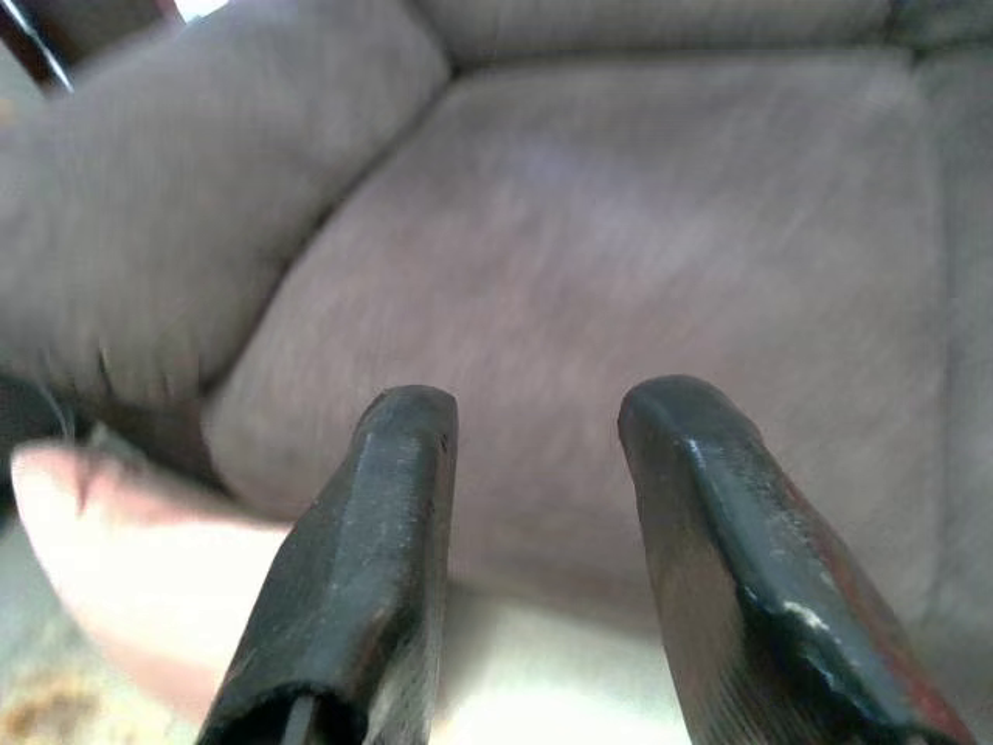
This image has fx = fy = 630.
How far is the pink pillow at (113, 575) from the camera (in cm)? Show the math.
Physical size ~ 16.1 cm
Edge pixels: (88, 633), (161, 471)
Size in pixels = sqrt((161 - 88)**2 + (633 - 471)**2) = 178 px
Depth = focal length * physical size / size in pixels = 630 * 16.1 / 178 = 57.0 cm
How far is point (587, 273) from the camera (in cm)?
43.1
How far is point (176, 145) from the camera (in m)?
0.49
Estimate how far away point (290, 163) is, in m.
0.54
